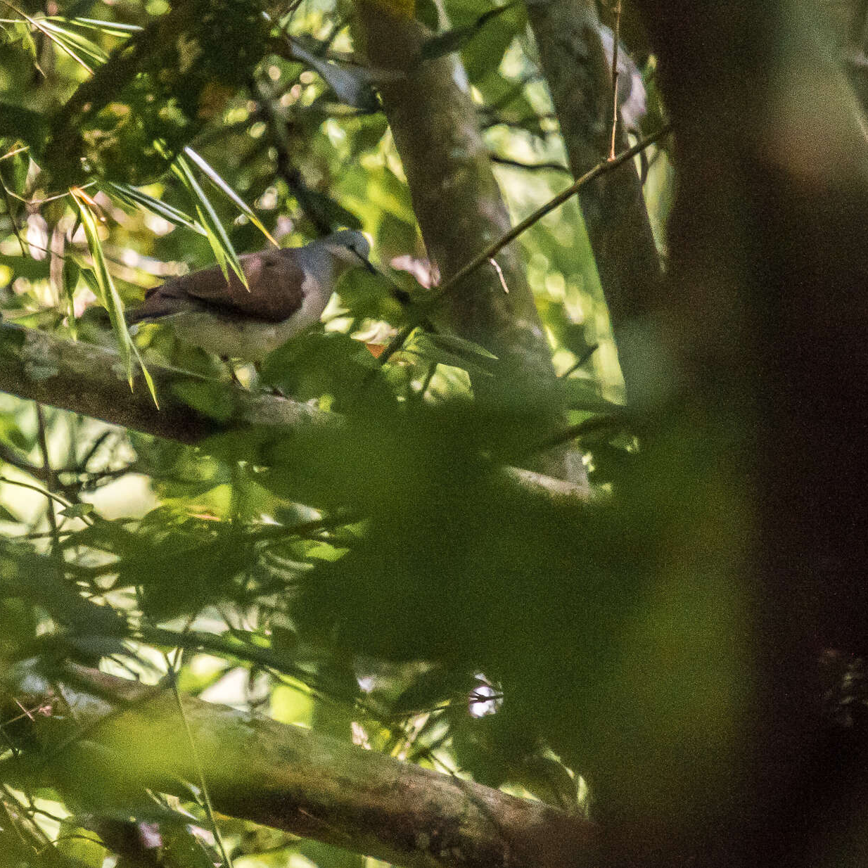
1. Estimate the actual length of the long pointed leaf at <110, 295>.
0.23 metres
